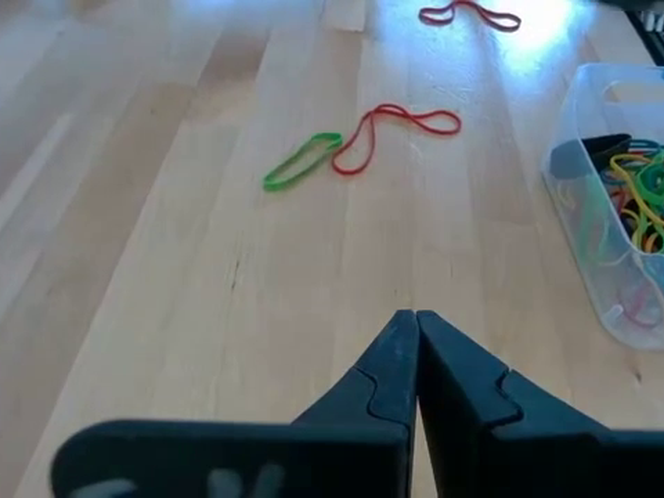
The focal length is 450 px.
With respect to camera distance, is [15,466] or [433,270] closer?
[15,466]

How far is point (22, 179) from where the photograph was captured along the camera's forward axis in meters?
0.32

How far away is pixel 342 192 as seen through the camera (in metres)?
0.33

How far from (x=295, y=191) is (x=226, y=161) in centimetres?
6.0

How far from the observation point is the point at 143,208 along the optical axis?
31.4cm

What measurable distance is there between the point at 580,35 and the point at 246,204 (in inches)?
17.65

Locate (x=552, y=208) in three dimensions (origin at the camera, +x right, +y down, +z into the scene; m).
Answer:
(0.170, -0.031, 0.335)

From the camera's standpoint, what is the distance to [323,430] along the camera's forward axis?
0.114 ft

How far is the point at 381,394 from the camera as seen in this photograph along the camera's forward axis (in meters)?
0.07

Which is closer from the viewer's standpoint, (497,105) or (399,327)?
(399,327)

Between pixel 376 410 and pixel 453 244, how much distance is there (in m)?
0.26

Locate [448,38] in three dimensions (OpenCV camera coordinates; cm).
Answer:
(12.6, -22.7, 47.6)

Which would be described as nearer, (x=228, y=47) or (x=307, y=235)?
(x=307, y=235)

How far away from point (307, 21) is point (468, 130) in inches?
8.60

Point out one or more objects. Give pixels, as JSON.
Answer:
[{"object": "green band", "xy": [303, 161]}]

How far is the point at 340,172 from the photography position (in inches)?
13.58

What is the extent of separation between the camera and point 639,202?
29.6 centimetres

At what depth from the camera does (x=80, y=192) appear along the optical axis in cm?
31.9
